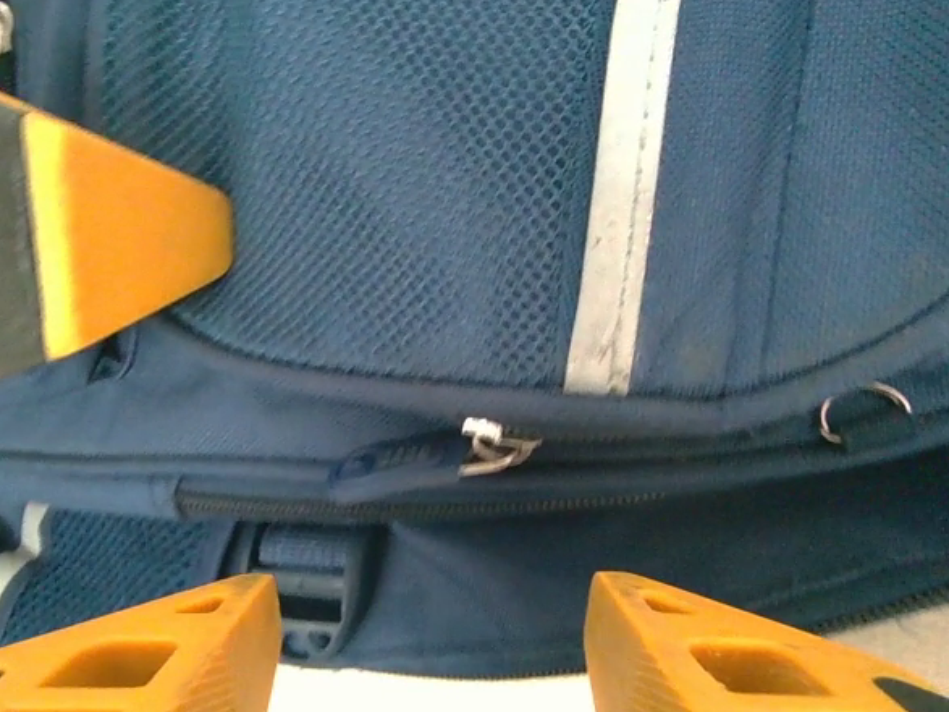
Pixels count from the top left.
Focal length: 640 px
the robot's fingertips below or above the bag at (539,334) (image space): Below.
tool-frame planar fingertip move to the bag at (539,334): Right: 17 millimetres; up: 30 millimetres.
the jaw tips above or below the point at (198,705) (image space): Above.
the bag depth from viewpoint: 107 millimetres.
